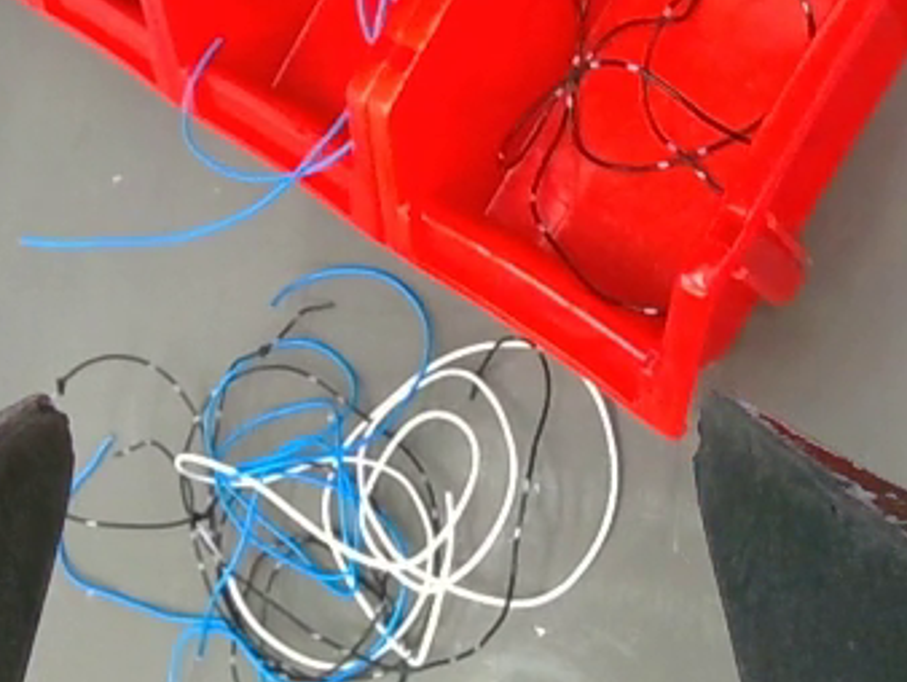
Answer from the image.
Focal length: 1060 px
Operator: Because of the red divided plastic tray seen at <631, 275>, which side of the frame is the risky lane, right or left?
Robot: right
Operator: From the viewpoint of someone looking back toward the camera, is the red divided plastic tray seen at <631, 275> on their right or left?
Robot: left
